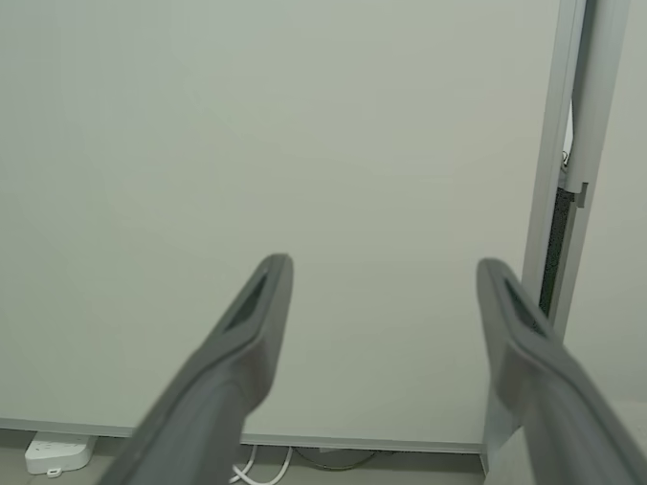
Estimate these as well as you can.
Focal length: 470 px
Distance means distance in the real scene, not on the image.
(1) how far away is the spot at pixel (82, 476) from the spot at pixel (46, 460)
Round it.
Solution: Roughly 7 cm.
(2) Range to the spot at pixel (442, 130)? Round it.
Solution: Roughly 57 cm.
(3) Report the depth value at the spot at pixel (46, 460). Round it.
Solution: Roughly 81 cm.
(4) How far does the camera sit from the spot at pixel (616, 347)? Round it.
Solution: Roughly 63 cm.
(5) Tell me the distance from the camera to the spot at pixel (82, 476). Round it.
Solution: Roughly 79 cm.
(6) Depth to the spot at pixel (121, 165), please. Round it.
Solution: Roughly 64 cm.
